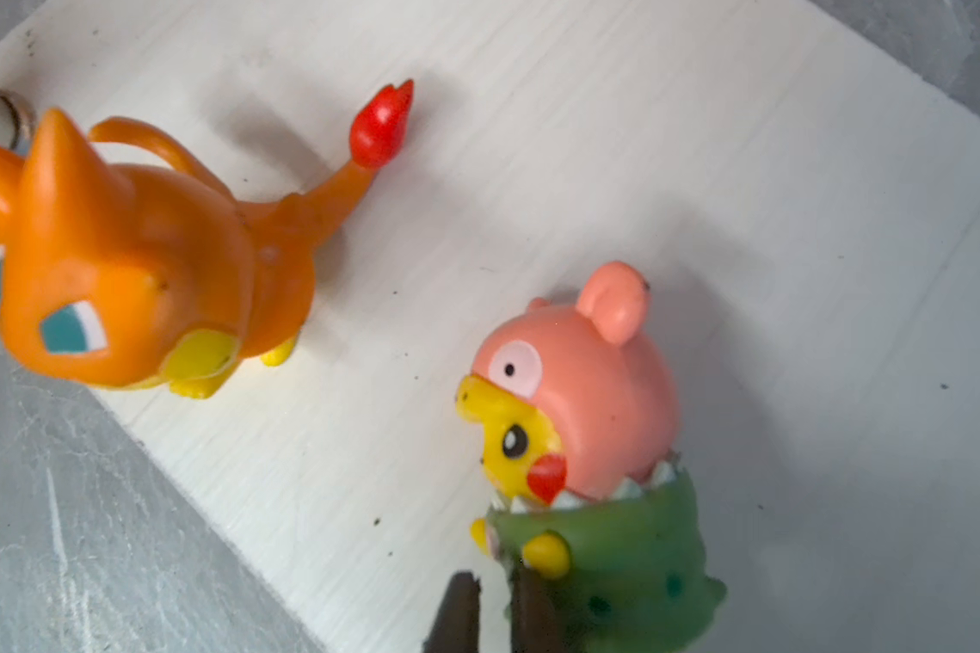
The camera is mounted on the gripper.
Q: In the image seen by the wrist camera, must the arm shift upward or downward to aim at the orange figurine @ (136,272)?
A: Up
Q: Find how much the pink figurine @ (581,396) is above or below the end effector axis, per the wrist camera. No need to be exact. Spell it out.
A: Twenty-four millimetres up
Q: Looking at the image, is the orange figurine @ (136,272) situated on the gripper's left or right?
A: Left
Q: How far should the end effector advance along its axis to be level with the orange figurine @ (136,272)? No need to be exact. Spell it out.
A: Fourteen millimetres
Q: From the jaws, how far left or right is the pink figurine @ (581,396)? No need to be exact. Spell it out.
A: Sixteen millimetres right
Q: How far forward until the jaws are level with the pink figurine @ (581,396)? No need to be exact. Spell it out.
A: Eighteen millimetres
